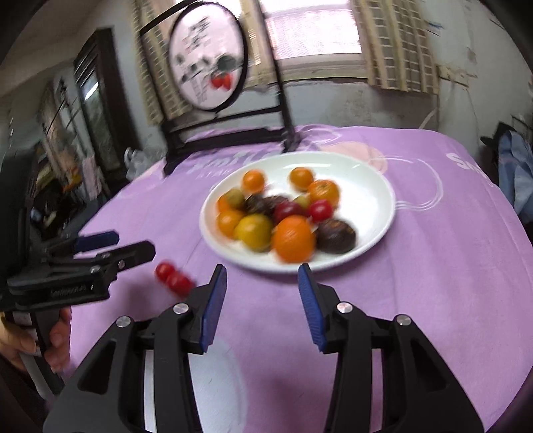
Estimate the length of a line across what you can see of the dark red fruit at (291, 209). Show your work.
Actual size ≈ 3.2 cm
Edges: (273, 215), (301, 207)
Apparent size = sqrt((301 - 273)^2 + (215 - 207)^2) = 29 px
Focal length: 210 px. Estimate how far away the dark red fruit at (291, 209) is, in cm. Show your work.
Depth = focal length * actual size / apparent size = 210 * 3.2 / 29 = 23.2 cm
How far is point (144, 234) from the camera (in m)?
0.313
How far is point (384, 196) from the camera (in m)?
0.224
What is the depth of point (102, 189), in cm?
153.2
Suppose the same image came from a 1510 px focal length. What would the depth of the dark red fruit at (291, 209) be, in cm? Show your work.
Depth = focal length * actual size / apparent size = 1510 * 3.2 / 29 = 166.6 cm
